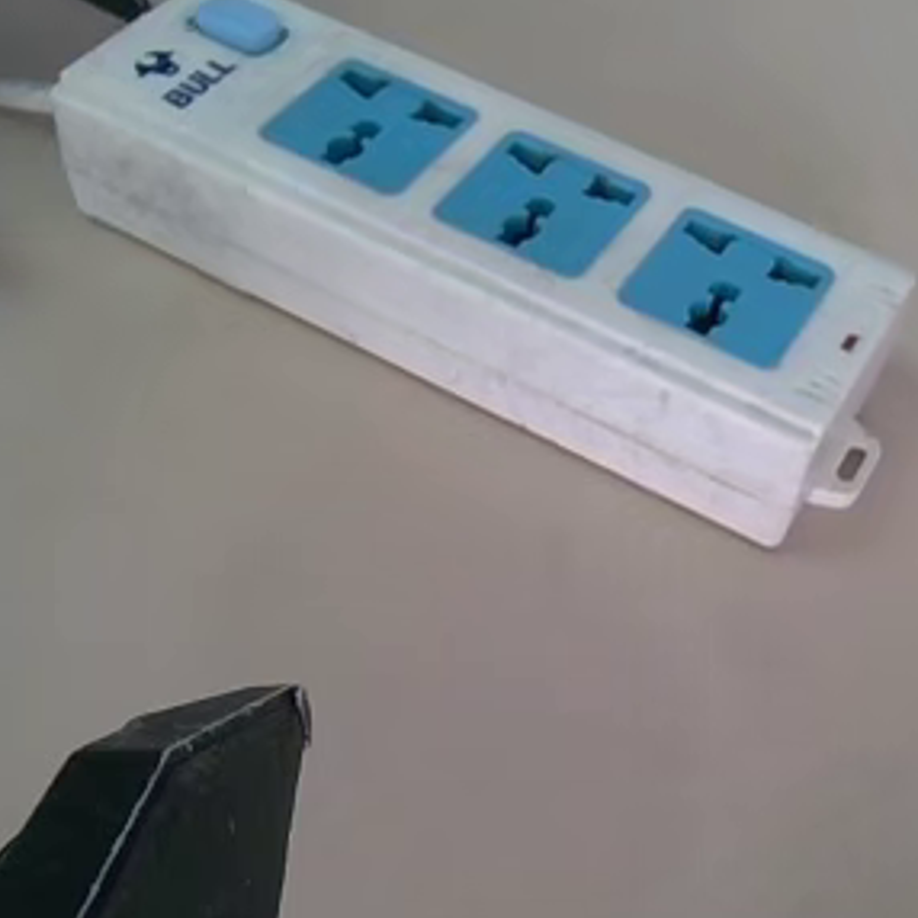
[request] Confirm or deny: the power strip is wider than 9 centimeters. Reply YES or NO.
[reply] NO
